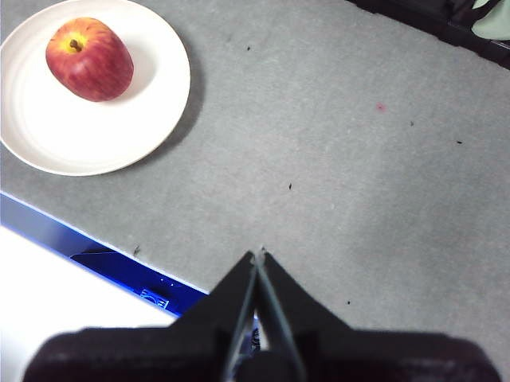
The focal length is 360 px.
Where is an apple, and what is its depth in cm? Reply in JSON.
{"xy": [90, 60], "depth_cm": 31.7}
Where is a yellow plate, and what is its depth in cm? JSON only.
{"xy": [48, 131], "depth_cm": 37.1}
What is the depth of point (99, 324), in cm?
33.5
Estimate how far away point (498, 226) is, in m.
0.366
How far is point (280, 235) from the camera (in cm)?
35.7
